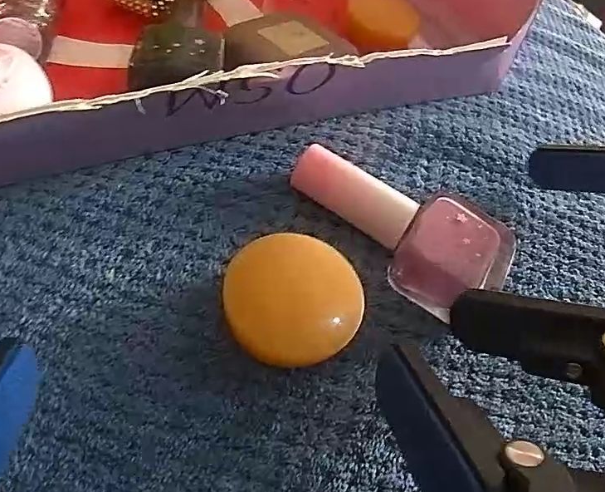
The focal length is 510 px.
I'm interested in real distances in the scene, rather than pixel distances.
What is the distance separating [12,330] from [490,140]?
0.205 m

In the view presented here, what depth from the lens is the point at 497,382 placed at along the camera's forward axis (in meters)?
0.152

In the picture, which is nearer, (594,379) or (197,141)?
(594,379)

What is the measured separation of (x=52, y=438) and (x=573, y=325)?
0.130 m

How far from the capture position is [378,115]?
0.692ft

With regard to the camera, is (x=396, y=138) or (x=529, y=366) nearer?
(x=529, y=366)

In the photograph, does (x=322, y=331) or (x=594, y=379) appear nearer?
(x=594, y=379)

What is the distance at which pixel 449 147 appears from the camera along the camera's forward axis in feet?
0.690

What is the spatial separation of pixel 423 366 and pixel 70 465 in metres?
0.085

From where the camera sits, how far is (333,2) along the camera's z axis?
25.8cm

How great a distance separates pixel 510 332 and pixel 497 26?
0.176 m

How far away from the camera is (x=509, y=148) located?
8.73 inches

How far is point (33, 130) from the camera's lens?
0.400 ft

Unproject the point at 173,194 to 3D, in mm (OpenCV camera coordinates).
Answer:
(-42, -17, 162)

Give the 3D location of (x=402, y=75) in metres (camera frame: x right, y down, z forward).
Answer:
(0.040, -0.065, 0.190)

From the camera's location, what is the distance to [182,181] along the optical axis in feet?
0.544

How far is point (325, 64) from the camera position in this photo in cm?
15.8

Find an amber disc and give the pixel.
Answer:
[294, 299]
